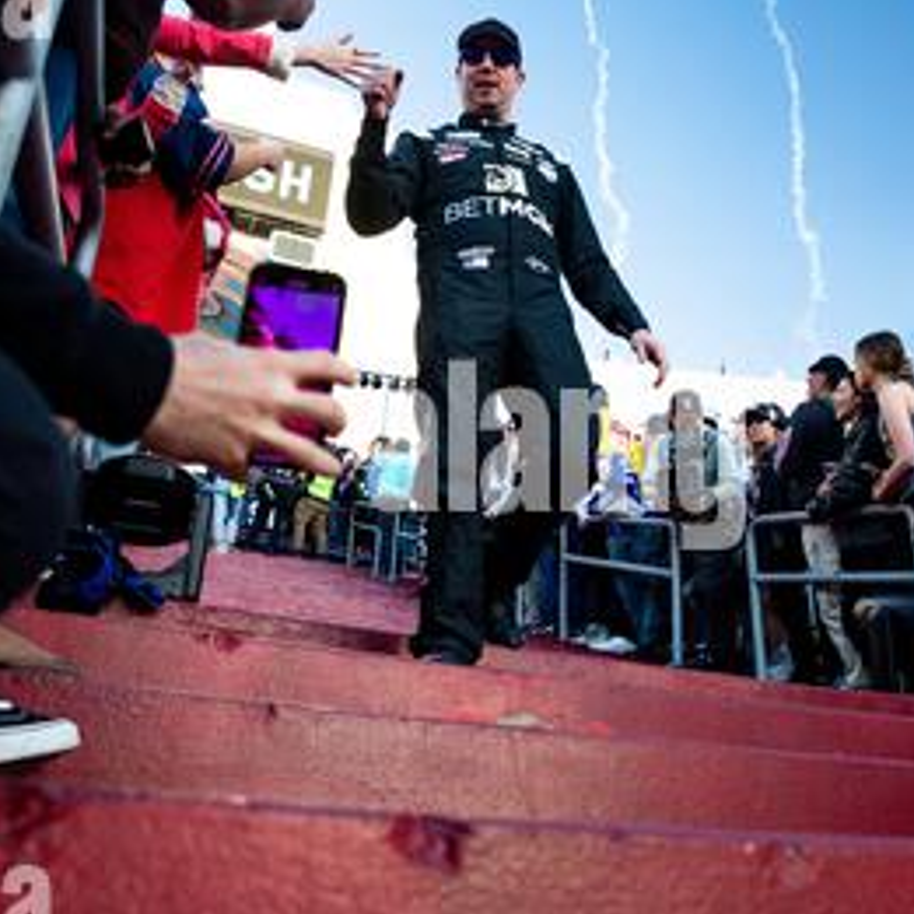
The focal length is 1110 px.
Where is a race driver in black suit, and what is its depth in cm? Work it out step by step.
Location: (488, 320)
Opposite edges: (481, 26), (502, 642)
Apparent span = √((502 - 481)² + (642 - 26)²) = 616 px
Physical span ≈ 157.7 cm
Depth = focal length × physical span / apparent span = 1110 × 157.7 / 616 = 284.2 cm
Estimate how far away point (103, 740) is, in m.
1.410
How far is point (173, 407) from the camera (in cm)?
102.7
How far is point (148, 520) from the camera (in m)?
2.100
